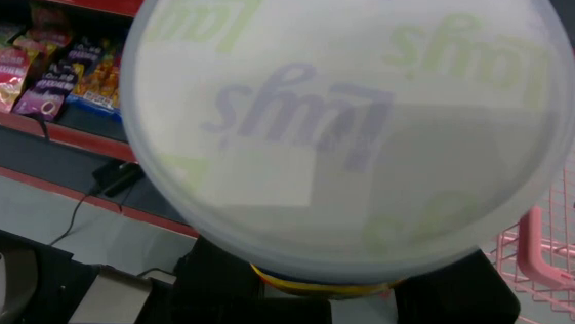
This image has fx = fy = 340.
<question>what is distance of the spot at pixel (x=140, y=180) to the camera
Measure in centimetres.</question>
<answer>113.3 cm</answer>
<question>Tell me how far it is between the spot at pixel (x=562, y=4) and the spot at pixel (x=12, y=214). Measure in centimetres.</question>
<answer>157.5 cm</answer>
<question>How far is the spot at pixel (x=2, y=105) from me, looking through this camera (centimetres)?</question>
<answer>79.5 cm</answer>
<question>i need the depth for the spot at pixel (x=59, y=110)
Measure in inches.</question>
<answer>30.0 in</answer>
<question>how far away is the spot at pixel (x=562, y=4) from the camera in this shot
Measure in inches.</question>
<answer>10.0 in</answer>
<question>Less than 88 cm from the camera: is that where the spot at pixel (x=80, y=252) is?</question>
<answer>No</answer>
